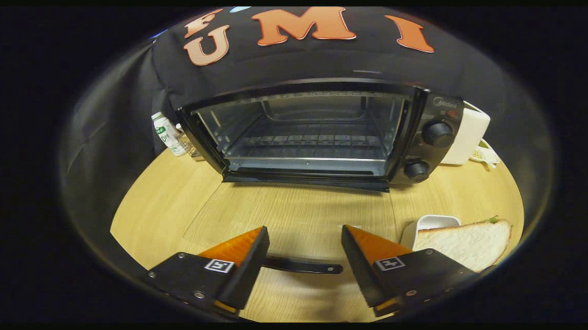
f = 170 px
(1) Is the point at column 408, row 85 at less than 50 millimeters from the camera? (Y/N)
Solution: N
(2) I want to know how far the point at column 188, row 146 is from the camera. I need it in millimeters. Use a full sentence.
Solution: The point at column 188, row 146 appears at a camera distance of 453 millimeters.
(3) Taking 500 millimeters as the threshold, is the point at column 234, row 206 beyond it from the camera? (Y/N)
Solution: N
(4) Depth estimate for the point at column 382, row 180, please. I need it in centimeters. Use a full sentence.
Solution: Measured from the camera, the point at column 382, row 180 is 22.1 centimeters away.
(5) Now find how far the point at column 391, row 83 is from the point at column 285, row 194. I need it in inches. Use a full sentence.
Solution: The point at column 391, row 83 lies at a distance from the point at column 285, row 194 of about 9.2 inches.
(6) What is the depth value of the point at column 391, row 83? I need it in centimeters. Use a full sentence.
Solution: From the viewpoint of this photo, the point at column 391, row 83 is 11.7 centimeters away.
